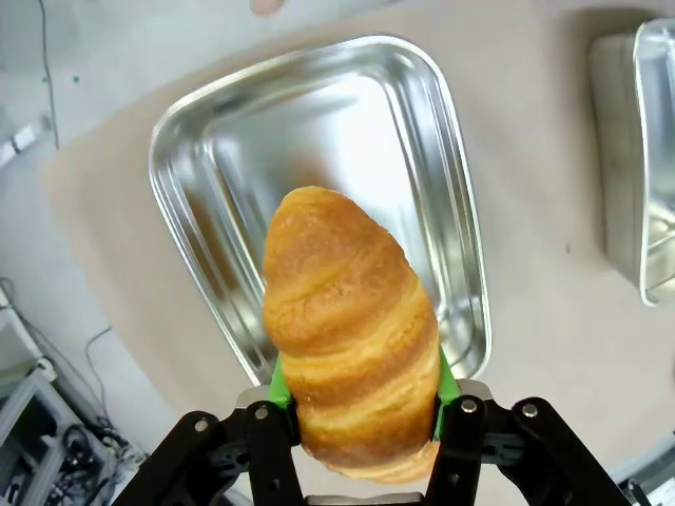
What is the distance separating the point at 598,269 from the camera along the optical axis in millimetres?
243

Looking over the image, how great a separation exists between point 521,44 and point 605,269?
178 millimetres

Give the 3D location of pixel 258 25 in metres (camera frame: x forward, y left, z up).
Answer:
(0.903, 0.216, 0.640)

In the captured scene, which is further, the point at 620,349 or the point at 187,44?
the point at 187,44

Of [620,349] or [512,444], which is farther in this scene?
[620,349]

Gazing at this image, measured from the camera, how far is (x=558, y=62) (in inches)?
7.10

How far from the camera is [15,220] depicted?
1.05 metres

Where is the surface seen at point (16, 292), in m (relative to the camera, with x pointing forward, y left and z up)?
(1.170, 1.319, -0.139)

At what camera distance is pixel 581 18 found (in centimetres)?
16.7

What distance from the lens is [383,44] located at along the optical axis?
5.14 inches

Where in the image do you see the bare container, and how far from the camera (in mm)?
(222, 158), 194 mm

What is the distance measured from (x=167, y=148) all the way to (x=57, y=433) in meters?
1.71

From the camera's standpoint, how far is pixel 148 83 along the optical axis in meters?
0.95

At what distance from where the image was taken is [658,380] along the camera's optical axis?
1.043ft

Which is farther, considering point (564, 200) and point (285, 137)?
point (564, 200)

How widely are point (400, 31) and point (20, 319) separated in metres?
1.78

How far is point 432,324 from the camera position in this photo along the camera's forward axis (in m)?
0.11

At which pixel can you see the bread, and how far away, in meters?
[348, 316], 0.098 meters

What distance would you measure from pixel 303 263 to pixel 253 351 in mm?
118
